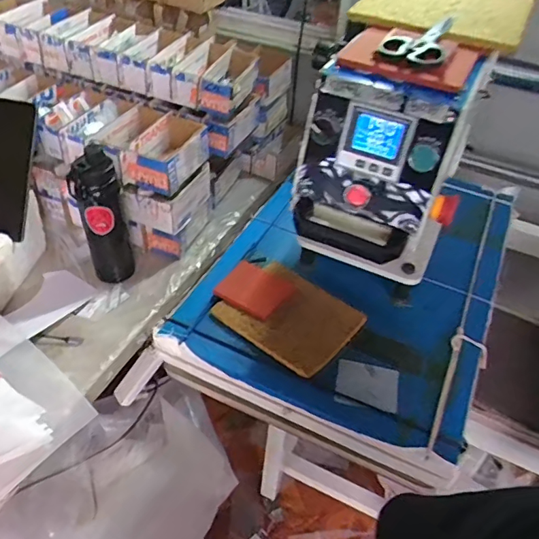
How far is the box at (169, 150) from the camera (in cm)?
94.8
